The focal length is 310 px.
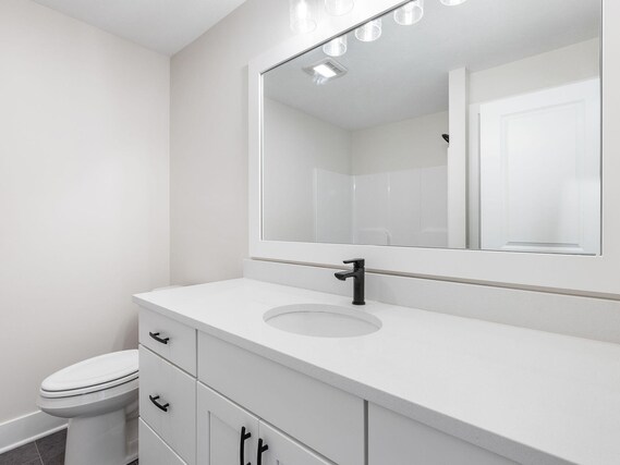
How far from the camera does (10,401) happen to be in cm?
168

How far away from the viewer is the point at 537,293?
806 mm

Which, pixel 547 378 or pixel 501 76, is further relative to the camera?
pixel 501 76

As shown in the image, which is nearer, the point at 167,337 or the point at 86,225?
the point at 167,337

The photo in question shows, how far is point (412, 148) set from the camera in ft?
3.57

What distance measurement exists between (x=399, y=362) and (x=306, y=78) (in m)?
1.28

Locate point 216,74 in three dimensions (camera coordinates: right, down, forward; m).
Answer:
(-0.58, -0.98, 1.92)

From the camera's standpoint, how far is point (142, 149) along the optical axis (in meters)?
2.20

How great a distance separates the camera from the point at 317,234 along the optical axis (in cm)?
138

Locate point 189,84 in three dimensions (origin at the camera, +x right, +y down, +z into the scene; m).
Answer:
(-0.84, -1.03, 2.15)

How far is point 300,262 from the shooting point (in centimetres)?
142

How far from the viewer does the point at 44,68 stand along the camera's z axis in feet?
5.87

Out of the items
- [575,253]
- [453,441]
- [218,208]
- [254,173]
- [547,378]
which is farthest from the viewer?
[218,208]

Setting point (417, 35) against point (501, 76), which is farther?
point (417, 35)

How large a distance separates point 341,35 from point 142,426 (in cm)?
173

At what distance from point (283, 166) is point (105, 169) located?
1.30 metres

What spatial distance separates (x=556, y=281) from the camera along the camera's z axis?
0.78 meters

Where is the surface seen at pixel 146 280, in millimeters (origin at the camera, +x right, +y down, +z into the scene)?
(-1161, 340, 2218)

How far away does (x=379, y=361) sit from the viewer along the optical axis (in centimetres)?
63

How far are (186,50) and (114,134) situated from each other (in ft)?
2.52

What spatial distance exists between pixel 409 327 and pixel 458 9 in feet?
3.25

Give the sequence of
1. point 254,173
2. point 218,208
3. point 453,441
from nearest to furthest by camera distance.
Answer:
1. point 453,441
2. point 254,173
3. point 218,208

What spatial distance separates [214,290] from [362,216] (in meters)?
0.71
